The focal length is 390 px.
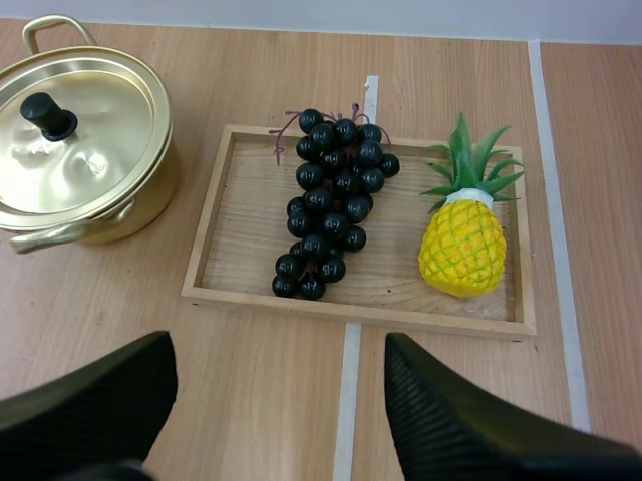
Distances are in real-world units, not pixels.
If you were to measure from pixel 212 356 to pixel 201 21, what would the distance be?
0.36m

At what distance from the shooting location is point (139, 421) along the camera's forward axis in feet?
0.32

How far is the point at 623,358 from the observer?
0.935 ft

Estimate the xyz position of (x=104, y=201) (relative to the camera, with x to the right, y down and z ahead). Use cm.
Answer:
(-15.4, -3.0, 26.9)

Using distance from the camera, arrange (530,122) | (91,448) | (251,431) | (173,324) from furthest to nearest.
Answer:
(530,122)
(173,324)
(251,431)
(91,448)

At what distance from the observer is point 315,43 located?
0.41m

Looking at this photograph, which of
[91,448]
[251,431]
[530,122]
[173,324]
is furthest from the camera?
[530,122]

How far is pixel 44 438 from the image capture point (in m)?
0.07

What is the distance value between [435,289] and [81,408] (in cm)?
26.4

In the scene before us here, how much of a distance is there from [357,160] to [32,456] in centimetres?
27.1

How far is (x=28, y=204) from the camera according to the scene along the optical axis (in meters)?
0.28

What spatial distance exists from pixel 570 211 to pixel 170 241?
1.132ft

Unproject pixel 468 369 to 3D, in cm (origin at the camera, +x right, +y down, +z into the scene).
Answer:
(10.6, 9.3, 28.7)

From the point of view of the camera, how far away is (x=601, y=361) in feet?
0.94

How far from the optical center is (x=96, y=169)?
282 mm

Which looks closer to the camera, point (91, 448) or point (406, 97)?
point (91, 448)

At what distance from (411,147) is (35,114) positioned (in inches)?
11.15

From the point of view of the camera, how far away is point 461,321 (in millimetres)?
278

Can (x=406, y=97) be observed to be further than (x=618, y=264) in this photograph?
Yes

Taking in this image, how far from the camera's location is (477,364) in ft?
0.95

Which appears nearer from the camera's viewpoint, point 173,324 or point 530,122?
point 173,324

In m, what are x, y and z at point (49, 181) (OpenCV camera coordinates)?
(-0.199, -0.045, 0.278)

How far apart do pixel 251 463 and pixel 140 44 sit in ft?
1.42
